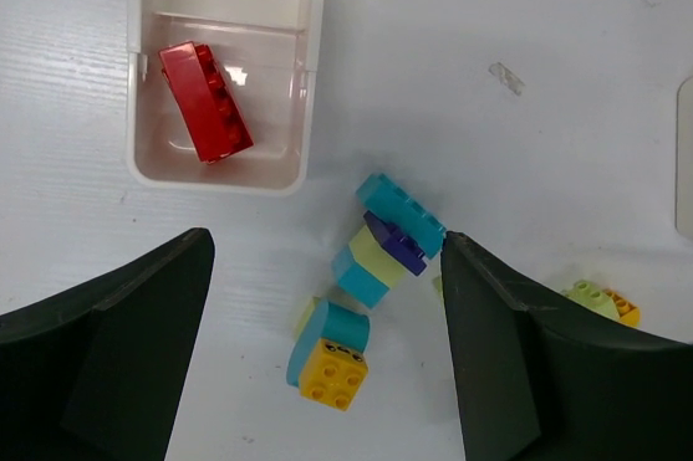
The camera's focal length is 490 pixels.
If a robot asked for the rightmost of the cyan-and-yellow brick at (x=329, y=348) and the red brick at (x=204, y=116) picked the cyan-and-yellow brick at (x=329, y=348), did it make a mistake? No.
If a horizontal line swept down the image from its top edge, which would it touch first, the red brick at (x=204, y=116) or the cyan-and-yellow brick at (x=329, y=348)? The red brick.
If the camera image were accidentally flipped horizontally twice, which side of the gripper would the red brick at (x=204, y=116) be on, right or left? Left.
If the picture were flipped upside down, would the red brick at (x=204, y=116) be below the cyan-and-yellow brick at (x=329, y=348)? Yes.
